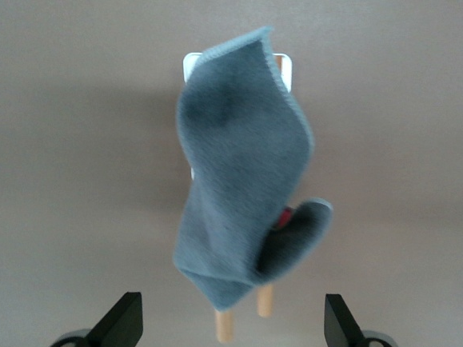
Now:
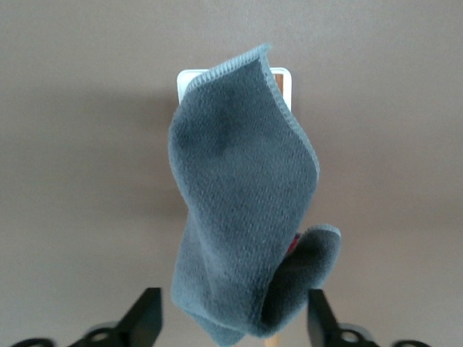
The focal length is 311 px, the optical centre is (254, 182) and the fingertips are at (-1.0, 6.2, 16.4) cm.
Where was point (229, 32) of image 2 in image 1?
[234, 18]
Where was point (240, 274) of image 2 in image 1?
[239, 227]
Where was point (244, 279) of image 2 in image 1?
[242, 231]
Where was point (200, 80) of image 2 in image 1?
[207, 56]
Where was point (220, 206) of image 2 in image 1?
[222, 169]
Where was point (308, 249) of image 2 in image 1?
[300, 218]
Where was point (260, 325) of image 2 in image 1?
[255, 272]
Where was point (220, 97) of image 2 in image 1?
[224, 73]
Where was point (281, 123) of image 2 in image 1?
[279, 100]
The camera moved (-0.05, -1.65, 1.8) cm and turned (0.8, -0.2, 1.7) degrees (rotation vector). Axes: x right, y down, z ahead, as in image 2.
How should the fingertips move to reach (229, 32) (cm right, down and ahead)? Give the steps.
In image 1: (234, 18)
Lens distortion: small
With the camera's turn undone = (234, 18) rotated by (-0.8, 0.2, -1.7) degrees = (230, 24)
Parallax in y = 24 - 32 = -8 px, too small to triangulate
Estimated depth ≈ 27.3 cm
Right of the camera = (x - centre x) × depth / focal length = (229 - 254) × 27.3 / 311 = -2.2 cm
Down from the camera = (y - centre y) × depth / focal length = (32 - 182) × 27.3 / 311 = -13.2 cm
Offset = (right, down, depth) - fingertips = (-2.2, -13.2, 27.3) - (-1.0, 6.2, 16.4) = (-1.2, -19.4, 10.9) cm
If I closed now, would that point be between the fingertips? no
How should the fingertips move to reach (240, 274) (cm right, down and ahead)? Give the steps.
In image 1: (239, 227)
Lens distortion: small
With the camera's turn undone = (239, 227) rotated by (-0.8, 0.2, -1.7) degrees = (241, 232)
Parallax in y = 232 - 274 = -42 px
Pixels from centre = 232 - 182 = 50 px
Depth = (focal length × move down - pixels from centre × move ahead) / parallax = (311 × (-1.65) - 50 × 1.8) / (-42) = (-513.15 - 90) / (-42) = -603.15 / (-42) = 14.4 cm
Right of the camera = (x - centre x) × depth / focal length = (240 - 254) × 14.4 / 311 = -0.6 cm
Down from the camera = (y - centre y) × depth / focal length = (274 - 182) × 14.4 / 311 = 4.3 cm
Offset = (right, down, depth) - fingertips = (-0.6, 4.3, 14.4) - (-1.0, 6.2, 16.4) = (0.4, -1.9, -2.0) cm
If I closed now, would that point be between the fingertips? no
